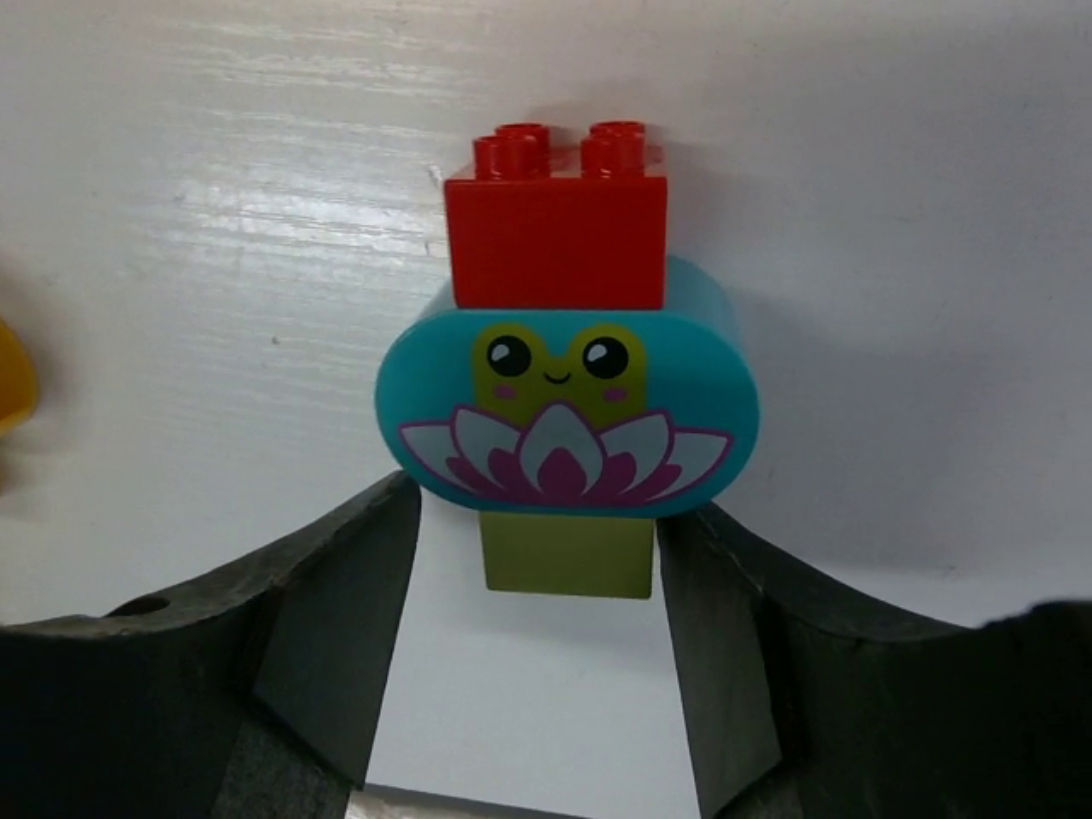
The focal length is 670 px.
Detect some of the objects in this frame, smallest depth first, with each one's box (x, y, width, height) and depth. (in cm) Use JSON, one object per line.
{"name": "red toy block", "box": [445, 123, 222, 188], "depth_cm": 9.2}
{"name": "yellow object", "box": [473, 322, 174, 108], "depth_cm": 9.9}
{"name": "yellow object", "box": [479, 512, 176, 87], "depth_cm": 12.7}
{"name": "yellow object", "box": [0, 321, 39, 114], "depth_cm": 15.3}

